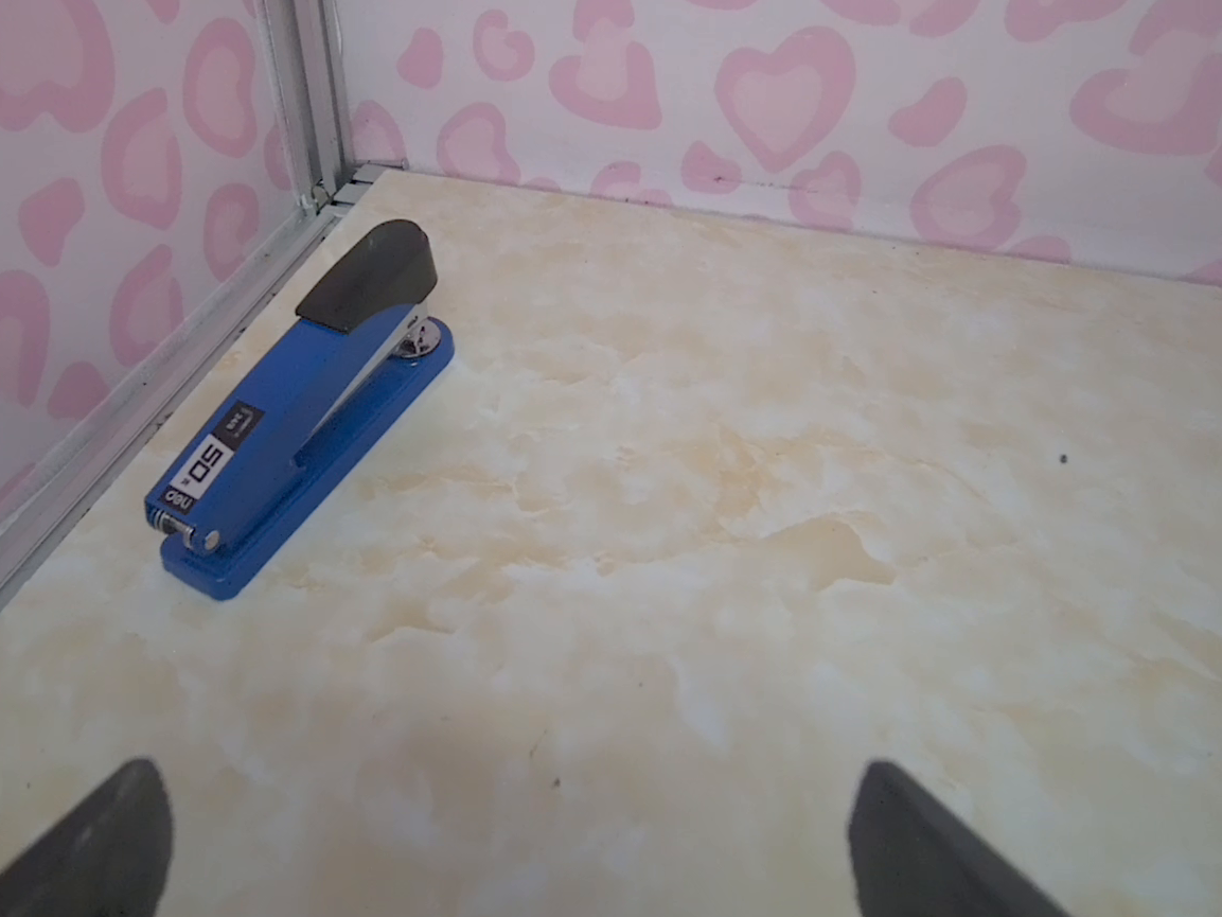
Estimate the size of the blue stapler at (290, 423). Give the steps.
Real size ≈ 14.6 cm
Endpoints: (163, 563), (433, 267)
Size in pixels = sqrt((433 - 163)^2 + (563 - 267)^2) = 401 px
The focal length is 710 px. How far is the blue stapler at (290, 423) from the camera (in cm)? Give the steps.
Depth = focal length * real size / size in pixels = 710 * 14.6 / 401 = 25.9 cm
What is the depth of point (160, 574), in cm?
24.8
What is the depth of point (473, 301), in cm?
36.1
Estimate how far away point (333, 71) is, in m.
0.472
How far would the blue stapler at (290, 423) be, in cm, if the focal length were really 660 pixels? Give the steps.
Depth = focal length * real size / size in pixels = 660 * 14.6 / 401 = 24.0 cm
